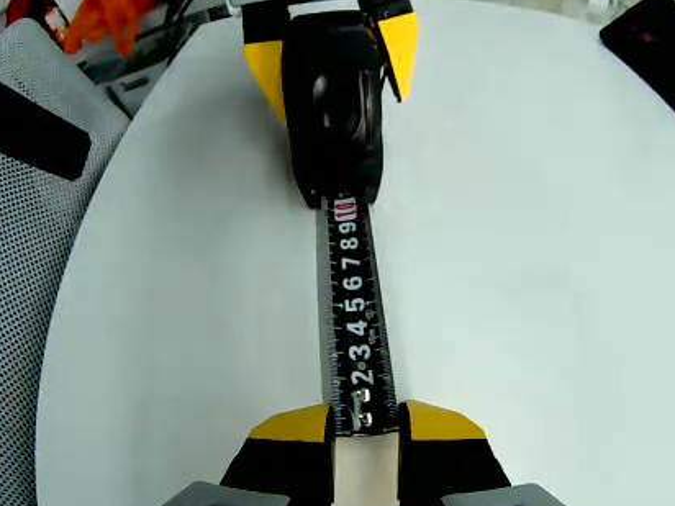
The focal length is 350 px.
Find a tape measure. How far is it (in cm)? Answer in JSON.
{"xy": [361, 393], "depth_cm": 11.4}
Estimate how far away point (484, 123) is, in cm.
22.2
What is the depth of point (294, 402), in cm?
12.9
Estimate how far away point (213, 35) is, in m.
0.356
